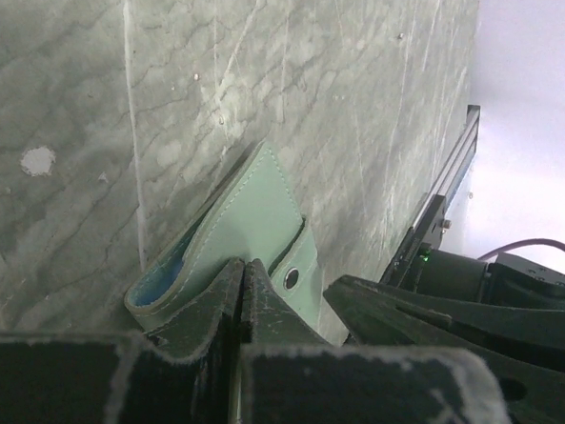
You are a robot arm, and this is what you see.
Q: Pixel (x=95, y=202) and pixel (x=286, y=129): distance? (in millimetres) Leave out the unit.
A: 93
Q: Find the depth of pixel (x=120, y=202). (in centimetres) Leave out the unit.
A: 11.3
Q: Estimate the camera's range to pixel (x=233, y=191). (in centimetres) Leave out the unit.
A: 14.0
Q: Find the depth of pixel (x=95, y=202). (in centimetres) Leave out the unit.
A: 10.6
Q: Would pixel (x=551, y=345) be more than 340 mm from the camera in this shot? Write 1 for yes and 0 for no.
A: 0
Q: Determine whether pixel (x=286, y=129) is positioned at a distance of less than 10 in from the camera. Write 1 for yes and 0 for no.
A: 1
